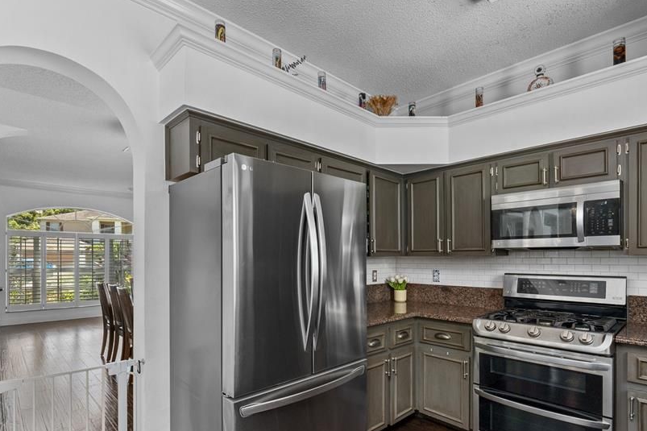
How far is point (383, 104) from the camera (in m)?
3.295
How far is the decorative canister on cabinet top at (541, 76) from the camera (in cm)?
289.6
